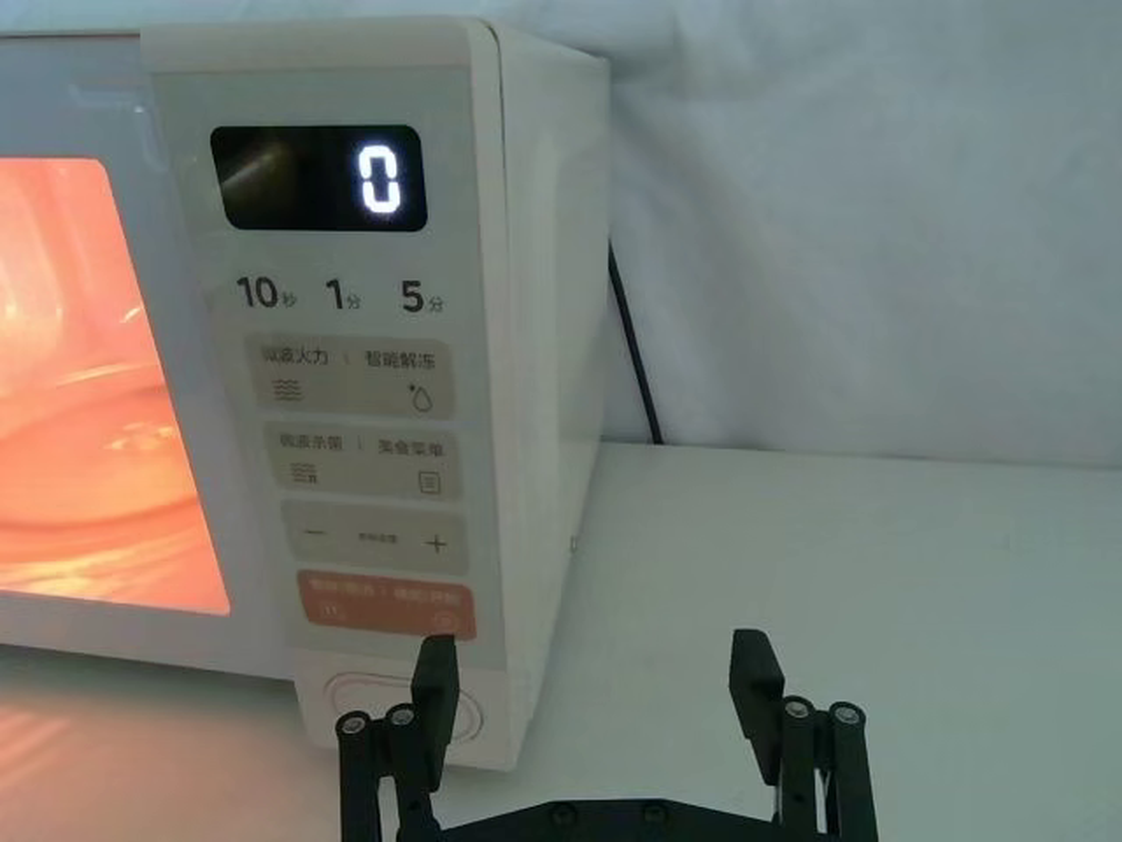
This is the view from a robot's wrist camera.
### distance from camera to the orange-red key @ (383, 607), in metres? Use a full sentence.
Looking through the camera, the orange-red key @ (383, 607) is about 0.217 m away.

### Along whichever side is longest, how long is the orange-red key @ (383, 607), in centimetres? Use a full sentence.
The physical length of the orange-red key @ (383, 607) comes to roughly 5.7 cm.

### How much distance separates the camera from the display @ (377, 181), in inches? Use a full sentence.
Measured from the camera, the display @ (377, 181) is 6.2 in away.

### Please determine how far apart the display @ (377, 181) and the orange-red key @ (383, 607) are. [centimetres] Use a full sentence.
The distance from the display @ (377, 181) to the orange-red key @ (383, 607) is 12.8 cm.

